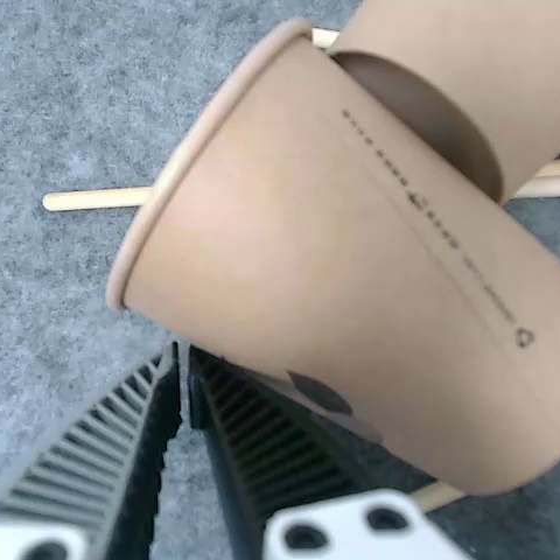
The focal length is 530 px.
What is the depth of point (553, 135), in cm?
9.4
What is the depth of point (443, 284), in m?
0.089
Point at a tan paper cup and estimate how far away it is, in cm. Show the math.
Pixel: (308, 242)
Edges: (183, 141), (543, 470)
Size in pixels = sqrt((543 - 183)**2 + (470 - 141)**2) = 488 px
Physical size ~ 8.7 cm
Distance from the camera = focal length * physical size / size in pixels = 530 * 8.7 / 488 = 9.4 cm
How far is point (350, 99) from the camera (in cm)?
9.1
